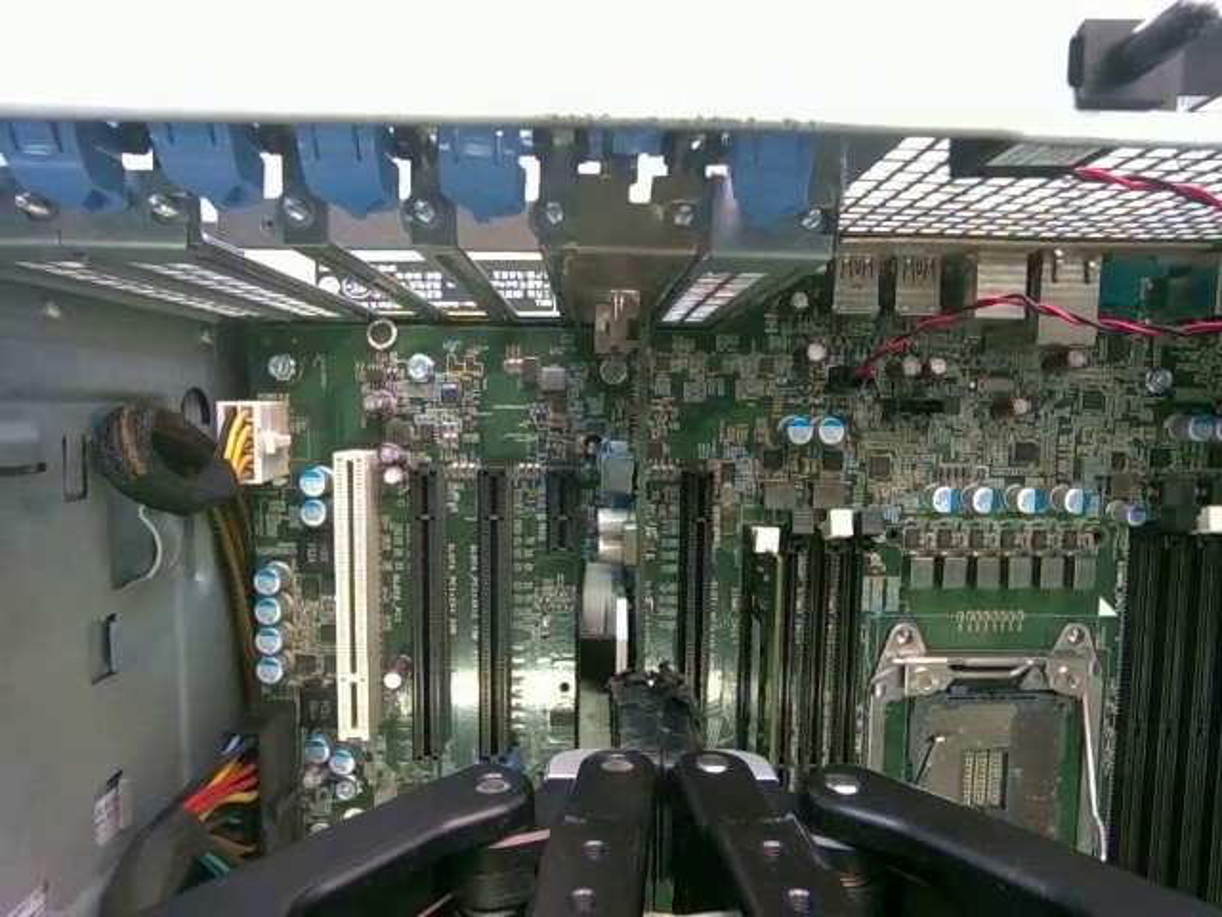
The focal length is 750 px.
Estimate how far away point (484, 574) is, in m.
0.232
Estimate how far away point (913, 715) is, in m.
0.238
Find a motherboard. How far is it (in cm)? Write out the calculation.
Location: (867, 549)
Opposite edges: (259, 547), (1126, 574)
Size in pixels = √((1126 − 259)² + (574 − 547)²) = 867 px
True size ≈ 27.2 cm
Depth = focal length × true size / size in pixels = 750 × 27.2 / 867 = 23.5 cm
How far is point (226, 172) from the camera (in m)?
0.106
